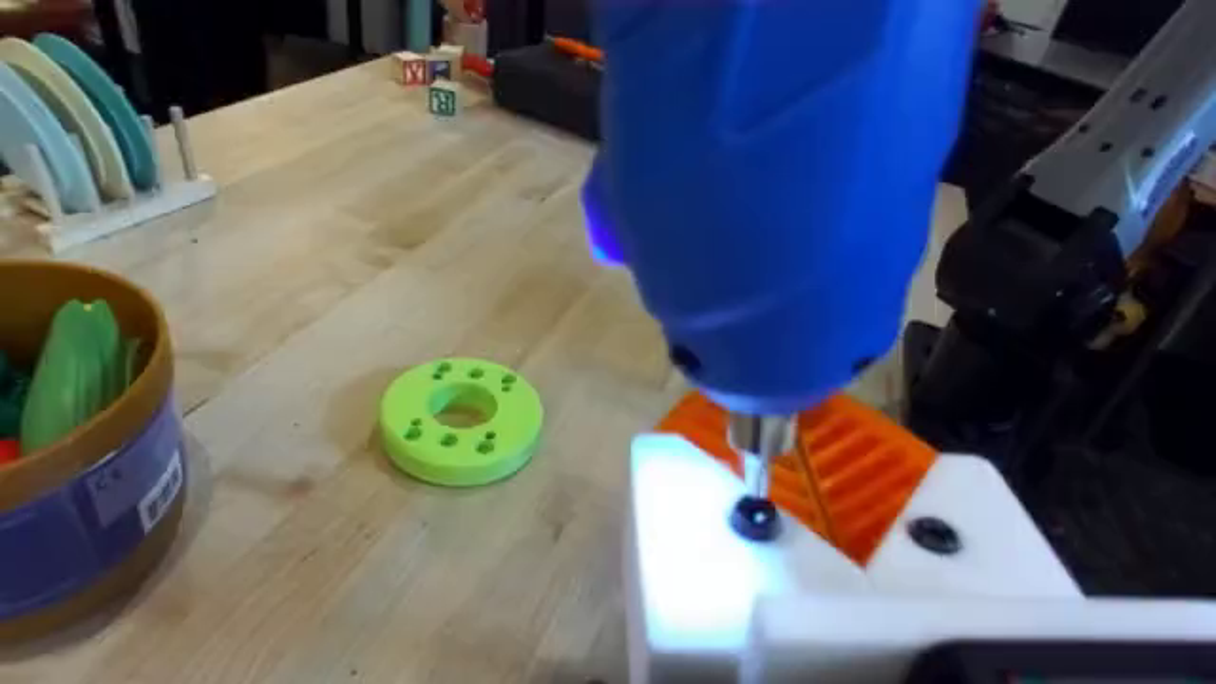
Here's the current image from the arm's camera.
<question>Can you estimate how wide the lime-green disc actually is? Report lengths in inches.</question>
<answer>I'd estimate 3.4 in.</answer>
